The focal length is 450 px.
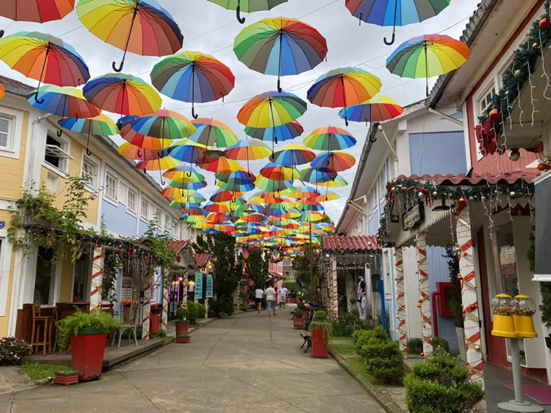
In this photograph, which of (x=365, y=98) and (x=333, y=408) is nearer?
(x=333, y=408)

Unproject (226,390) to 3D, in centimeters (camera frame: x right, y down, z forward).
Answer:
(-88, 333, 812)

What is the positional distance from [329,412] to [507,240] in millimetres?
5293

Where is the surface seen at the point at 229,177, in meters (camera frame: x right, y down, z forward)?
(-1.51, -0.94, 14.64)

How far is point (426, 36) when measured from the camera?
23.4 feet

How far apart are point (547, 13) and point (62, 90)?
8.40m

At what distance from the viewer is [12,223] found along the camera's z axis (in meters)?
10.8

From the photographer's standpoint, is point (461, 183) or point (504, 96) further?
point (461, 183)

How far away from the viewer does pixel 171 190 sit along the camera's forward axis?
16016 mm

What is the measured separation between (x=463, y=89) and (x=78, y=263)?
39.8ft

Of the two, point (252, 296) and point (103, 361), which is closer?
point (103, 361)

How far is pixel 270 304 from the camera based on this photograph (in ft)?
106

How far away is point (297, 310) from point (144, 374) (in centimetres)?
1366

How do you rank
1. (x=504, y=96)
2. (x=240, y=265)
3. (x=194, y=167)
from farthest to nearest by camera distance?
(x=240, y=265) > (x=194, y=167) > (x=504, y=96)

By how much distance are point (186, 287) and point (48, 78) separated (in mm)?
16268

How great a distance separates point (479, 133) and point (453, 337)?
9.45 metres

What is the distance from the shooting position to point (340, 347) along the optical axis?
13398mm

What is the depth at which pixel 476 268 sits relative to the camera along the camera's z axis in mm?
11211

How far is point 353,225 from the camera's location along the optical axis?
2970 cm

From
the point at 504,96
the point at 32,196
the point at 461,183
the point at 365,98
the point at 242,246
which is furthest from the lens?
the point at 242,246

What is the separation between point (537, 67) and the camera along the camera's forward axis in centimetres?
395

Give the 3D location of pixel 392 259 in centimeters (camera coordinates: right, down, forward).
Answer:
(400, 180, 1528)

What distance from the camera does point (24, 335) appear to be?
35.5 feet
